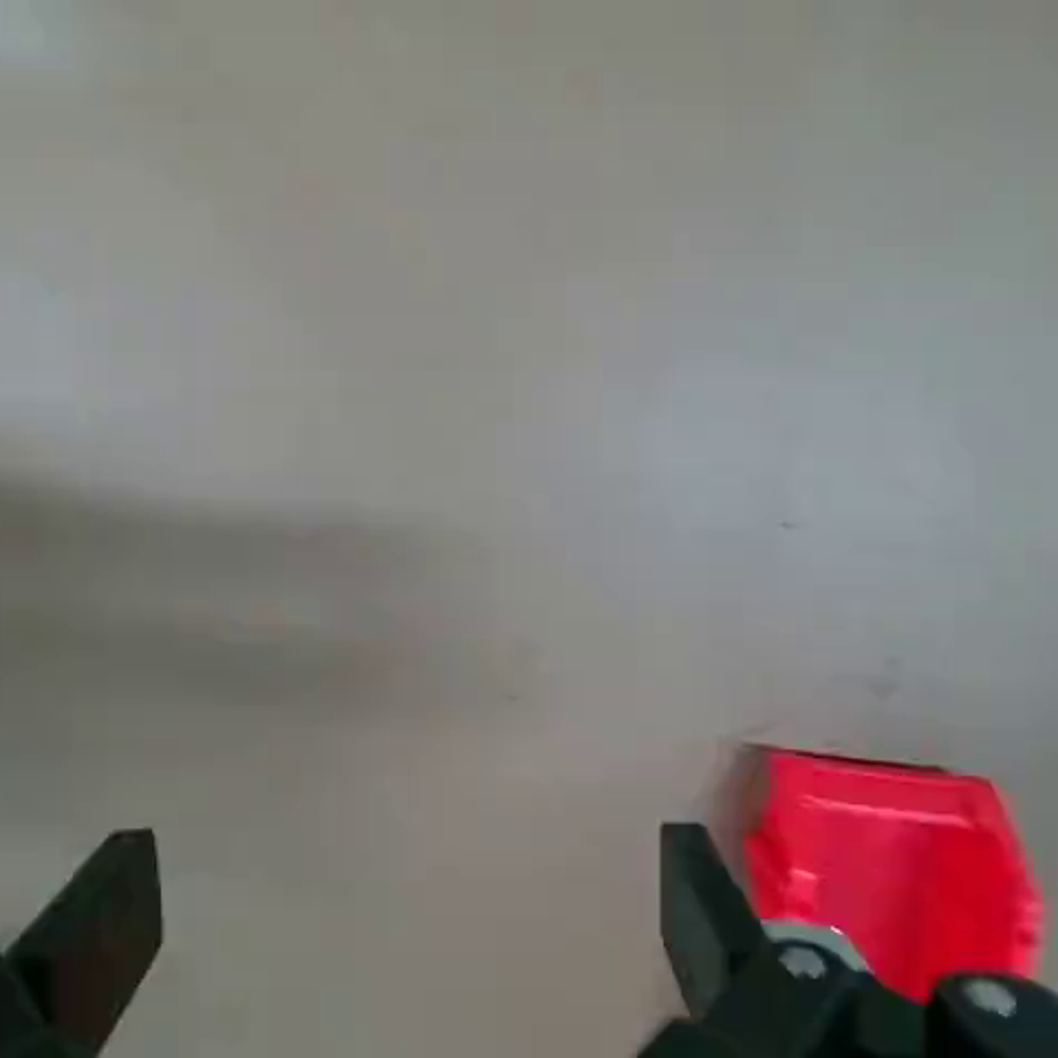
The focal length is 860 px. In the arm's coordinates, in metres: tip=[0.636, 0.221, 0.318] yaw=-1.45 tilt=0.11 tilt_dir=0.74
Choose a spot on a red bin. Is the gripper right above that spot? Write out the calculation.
Red bin: at (891, 860)
Spot straight below the gripper: (487, 618)
Gap right in the image ≈ 0.213 m
Gap up in the image ≈ -0.128 m
Image right, in the arm's axes = (cos(yaw), sin(yaw)) = (cos(-1.45), sin(-1.45)) = (0.121, -0.993)
Image up, in the arm's axes = (-sin(yaw), cos(yaw)) = (0.993, 0.121)
Move = gap right * image right + gap up * image up = 0.213 * (0.121, -0.993) + (-0.128) * (0.993, 0.121) = (-0.101, -0.227) m
Target = tip + move = (0.636, 0.221) + (-0.101, -0.227) = (0.535, -0.006) m
Length of the move = sqrt((-0.101)^2 + (-0.227)^2) = 0.248 m
Lined up (within 0.02 m)? 0.248 >= 0.02, so no
